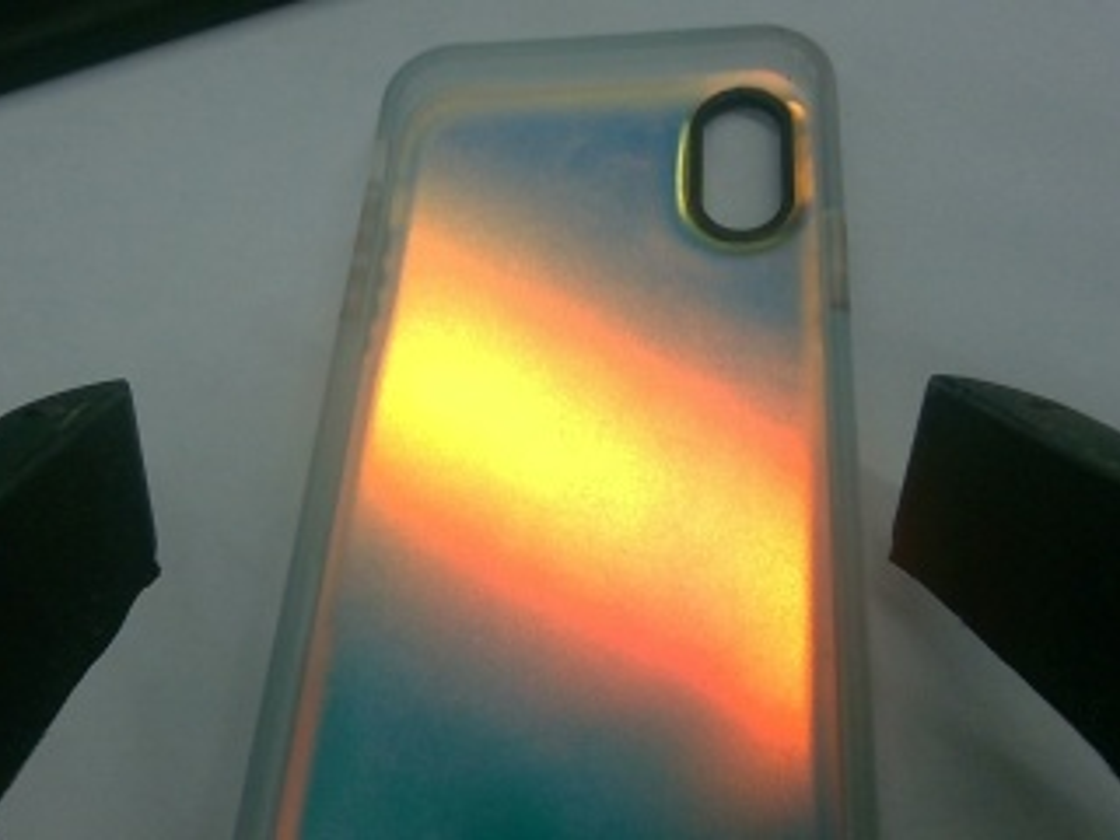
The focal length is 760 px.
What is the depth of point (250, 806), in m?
0.101
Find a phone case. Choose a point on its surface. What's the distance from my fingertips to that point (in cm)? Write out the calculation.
Where the fingertips would meet: pixel (527, 464), depth ≈ 11.2 cm
Phone case: pixel (568, 649), depth ≈ 10.2 cm
Forward = object depth - fingertip depth = 10.2 - 11.2 = -1.0 cm
Right of the fingertips ≈ 0.5 cm
Down from the fingertips ≈ 2.4 cm
Distance = sqrt(forward^2 + right^2 + down^2) = sqrt((-1.0)^2 + 0.5^2 + 2.4^2) = 2.6 cm
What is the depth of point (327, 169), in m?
0.139
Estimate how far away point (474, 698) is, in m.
0.101
